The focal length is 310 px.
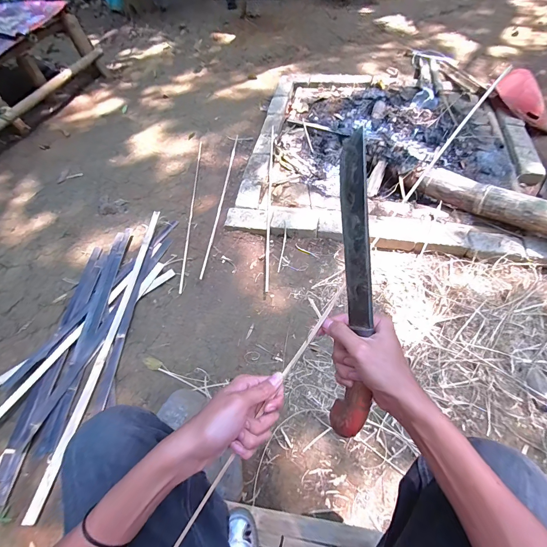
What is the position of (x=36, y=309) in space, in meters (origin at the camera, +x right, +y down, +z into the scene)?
(-0.987, 0.145, 1.334)

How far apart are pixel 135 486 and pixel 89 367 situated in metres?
0.99

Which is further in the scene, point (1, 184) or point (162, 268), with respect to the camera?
point (1, 184)

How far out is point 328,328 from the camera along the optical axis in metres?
0.34

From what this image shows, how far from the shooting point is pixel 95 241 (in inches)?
59.51

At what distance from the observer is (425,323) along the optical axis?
110.9 cm

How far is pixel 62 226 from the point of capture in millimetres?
1615

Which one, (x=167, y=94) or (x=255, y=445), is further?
(x=167, y=94)

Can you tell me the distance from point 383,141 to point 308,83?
3.120 ft

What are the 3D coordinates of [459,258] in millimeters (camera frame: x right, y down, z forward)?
(783, -67, 1260)

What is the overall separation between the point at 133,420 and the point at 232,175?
1.51 metres

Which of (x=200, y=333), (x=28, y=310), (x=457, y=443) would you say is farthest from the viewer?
(x=28, y=310)

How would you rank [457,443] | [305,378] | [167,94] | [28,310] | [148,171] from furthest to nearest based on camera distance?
1. [167,94]
2. [148,171]
3. [28,310]
4. [305,378]
5. [457,443]

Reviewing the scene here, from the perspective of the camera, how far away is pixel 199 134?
2.01 meters

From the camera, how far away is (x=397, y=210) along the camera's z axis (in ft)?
4.60

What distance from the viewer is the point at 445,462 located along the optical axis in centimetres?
28.9

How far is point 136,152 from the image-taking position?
6.360 feet

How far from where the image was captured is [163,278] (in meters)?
1.32

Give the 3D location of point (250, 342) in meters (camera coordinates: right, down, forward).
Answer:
(-0.082, 0.249, 1.145)

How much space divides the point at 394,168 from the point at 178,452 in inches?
60.47

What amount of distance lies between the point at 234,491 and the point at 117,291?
0.89 metres

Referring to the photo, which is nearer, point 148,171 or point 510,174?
point 510,174

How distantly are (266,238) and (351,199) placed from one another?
1037 millimetres
